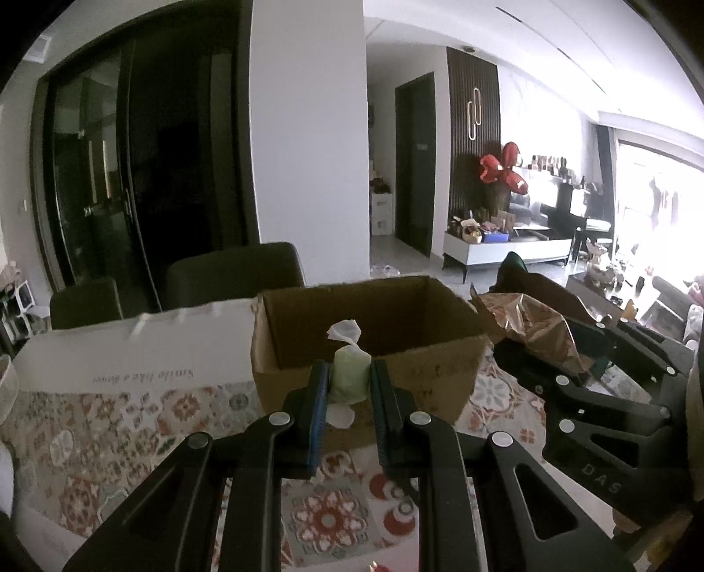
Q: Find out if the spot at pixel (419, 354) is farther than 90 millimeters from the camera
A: Yes
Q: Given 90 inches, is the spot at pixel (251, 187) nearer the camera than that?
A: Yes
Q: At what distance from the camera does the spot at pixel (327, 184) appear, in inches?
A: 50.3 inches
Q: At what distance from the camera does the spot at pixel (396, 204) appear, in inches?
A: 134.8 inches
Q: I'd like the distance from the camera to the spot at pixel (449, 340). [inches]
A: 12.8 inches
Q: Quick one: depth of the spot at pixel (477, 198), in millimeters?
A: 2346 millimeters
